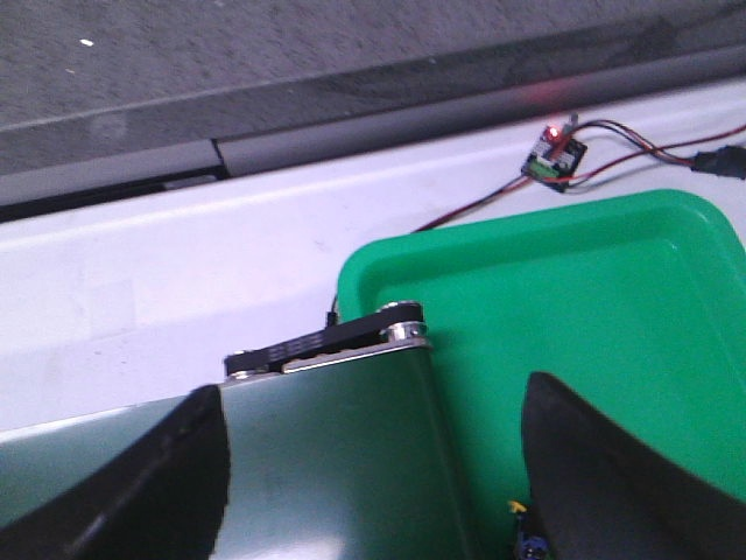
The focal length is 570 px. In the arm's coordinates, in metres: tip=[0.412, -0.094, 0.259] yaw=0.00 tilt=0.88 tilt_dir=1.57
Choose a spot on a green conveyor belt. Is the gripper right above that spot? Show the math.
Green conveyor belt: at (337, 454)
Where the gripper would land: (385, 520)
Offset right in the picture ≈ -0.022 m
Offset up in the picture ≈ 0.029 m
Picture right, in the arm's axes = (cos(yaw), sin(yaw)) = (cos(0.00), sin(0.00)) = (1.000, 0.000)
Picture up, in the arm's axes = (-sin(yaw), cos(yaw)) = (0.000, 1.000)
Move = offset right × picture right + offset up × picture up = -0.022 × (1.000, 0.000) + 0.029 × (0.000, 1.000) = (-0.022, 0.029) m
New position = tip + move = (0.412, -0.094) + (-0.022, 0.029) = (0.390, -0.065) m
Distance to move = √((-0.022)² + 0.029²) = 0.036 m
Lined up (within 0.02 m)? 0.036 ≥ 0.02, so no
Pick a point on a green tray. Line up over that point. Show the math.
Green tray: at (631, 293)
Where the gripper would land: (385, 520)
Offset right in the picture ≈ 0.165 m
Offset up in the picture ≈ 0.141 m
Picture right, in the arm's axes = (cos(yaw), sin(yaw)) = (cos(0.00), sin(0.00)) = (1.000, 0.000)
Picture up, in the arm's axes = (-sin(yaw), cos(yaw)) = (0.000, 1.000)
Move = offset right × picture right + offset up × picture up = 0.165 × (1.000, 0.000) + 0.141 × (0.000, 1.000) = (0.165, 0.141) m
New position = tip + move = (0.412, -0.094) + (0.165, 0.141) = (0.577, 0.047) m
Distance to move = √(0.165² + 0.141²) = 0.217 m
Lined up already (within 0.02 m)? 0.217 ≥ 0.02, so no
